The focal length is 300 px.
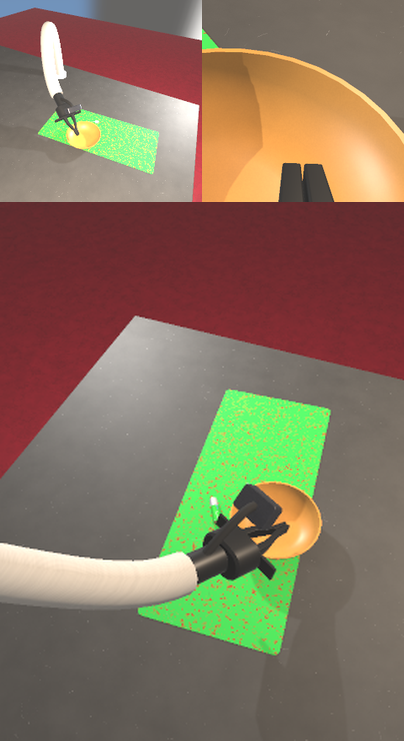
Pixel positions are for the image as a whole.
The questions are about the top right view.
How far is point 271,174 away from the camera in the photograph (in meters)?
0.14

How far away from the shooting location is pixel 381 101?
0.650 ft

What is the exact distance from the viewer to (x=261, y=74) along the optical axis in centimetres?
15.9

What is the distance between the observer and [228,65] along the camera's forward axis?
0.16 metres

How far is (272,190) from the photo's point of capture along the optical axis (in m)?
0.14

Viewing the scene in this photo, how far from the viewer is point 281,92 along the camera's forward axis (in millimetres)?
160

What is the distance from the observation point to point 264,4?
0.865 feet
